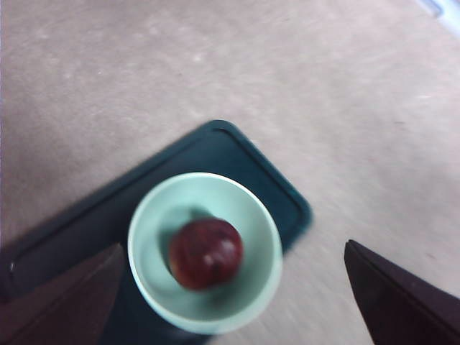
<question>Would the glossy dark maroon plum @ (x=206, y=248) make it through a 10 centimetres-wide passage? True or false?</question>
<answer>true</answer>
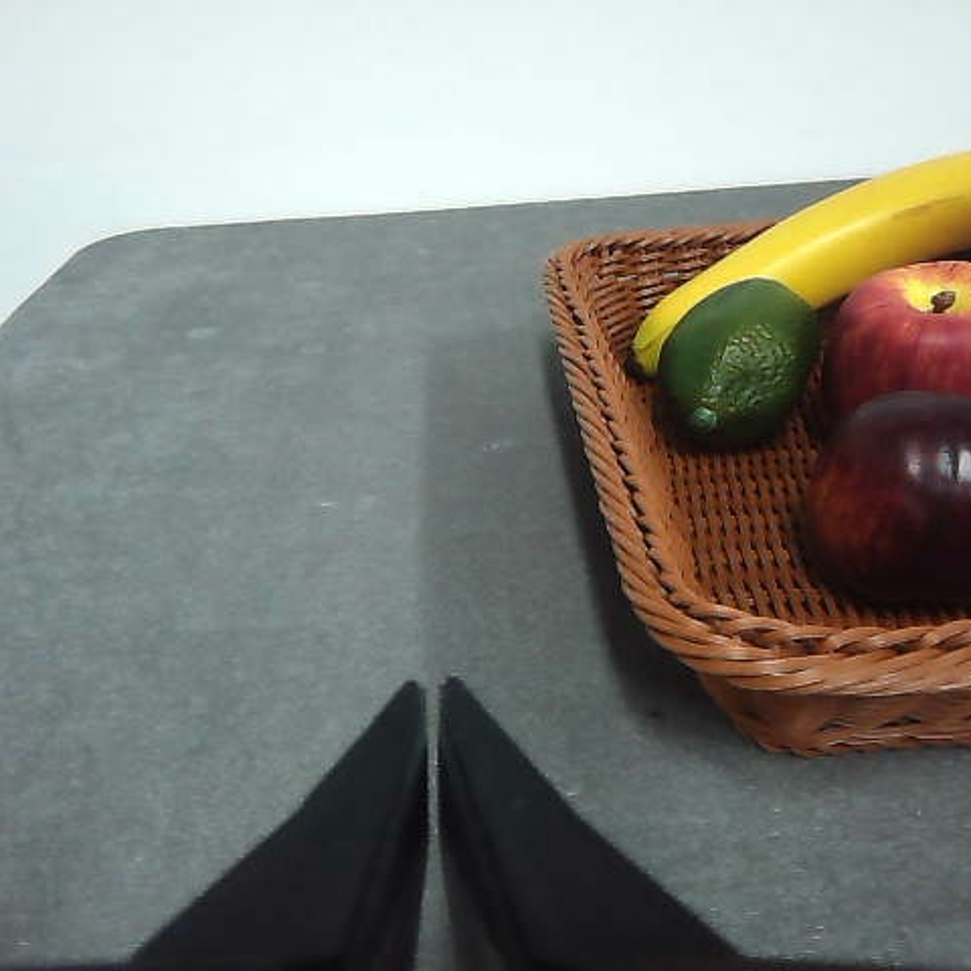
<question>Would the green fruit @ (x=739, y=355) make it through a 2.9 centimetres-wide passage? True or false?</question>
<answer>false</answer>
